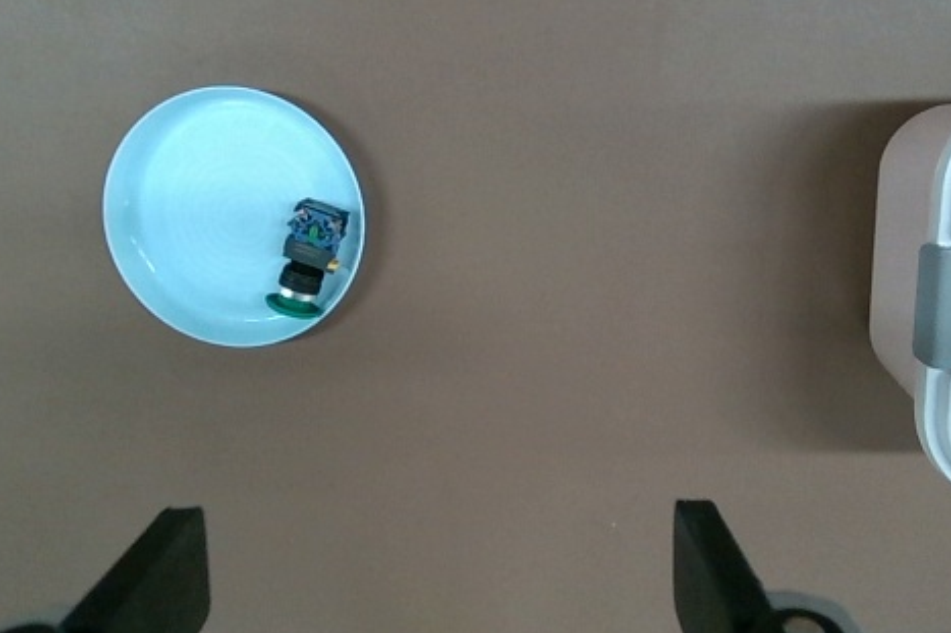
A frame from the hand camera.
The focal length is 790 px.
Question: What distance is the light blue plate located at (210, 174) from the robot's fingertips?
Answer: 0.450 metres.

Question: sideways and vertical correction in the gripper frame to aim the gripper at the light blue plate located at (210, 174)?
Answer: Left by 0.193 metres, up by 0.059 metres.

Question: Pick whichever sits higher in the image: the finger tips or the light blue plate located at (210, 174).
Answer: The light blue plate located at (210, 174).

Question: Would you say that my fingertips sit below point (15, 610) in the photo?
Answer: No.

